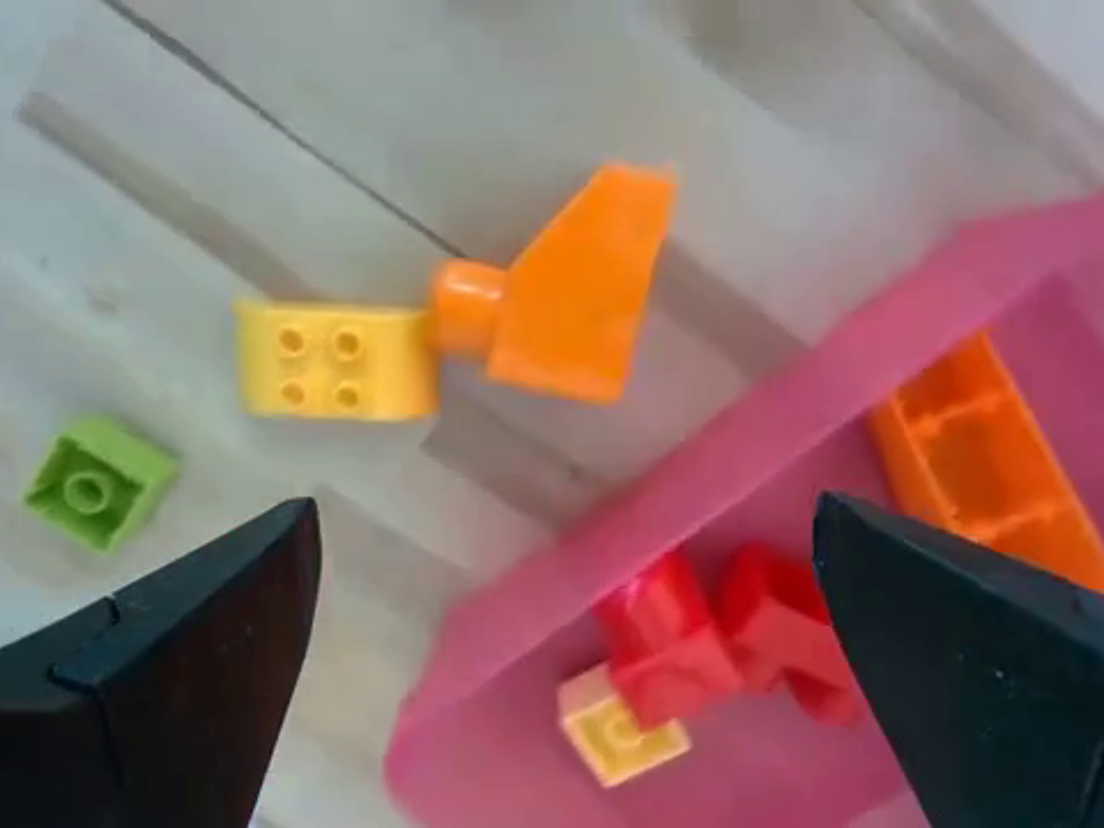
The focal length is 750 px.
which way does the yellow brick at pixel (x=334, y=364) need to move to get to the small green brick at pixel (x=102, y=481)? left or right? Left
Taking the yellow brick at pixel (x=334, y=364) as the reference point, is the orange brick at pixel (x=564, y=290) to the right or to the left in the picture? Right
If the gripper fingers can only open to 1.5 centimetres, is the yellow brick at pixel (x=334, y=364) too wide to fit between them? True or false? True
To land on the small green brick at pixel (x=102, y=481), should the orange brick at pixel (x=564, y=290) move up or down on screen? Down
